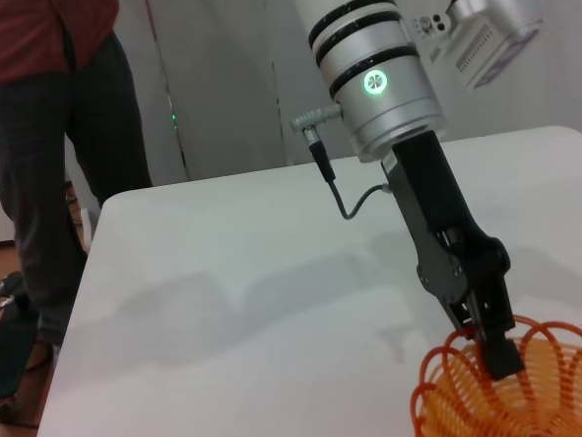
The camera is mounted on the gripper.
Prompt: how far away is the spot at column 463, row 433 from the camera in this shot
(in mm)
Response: 340 millimeters.

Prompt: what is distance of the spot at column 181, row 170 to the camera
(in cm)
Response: 205.4 centimeters.

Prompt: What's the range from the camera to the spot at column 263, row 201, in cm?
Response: 68.4 centimeters.

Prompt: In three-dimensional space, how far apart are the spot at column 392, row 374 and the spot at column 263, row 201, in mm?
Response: 306 millimeters.

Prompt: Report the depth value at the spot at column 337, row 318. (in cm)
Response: 48.8 centimeters.

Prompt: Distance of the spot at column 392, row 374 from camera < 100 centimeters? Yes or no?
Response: Yes.

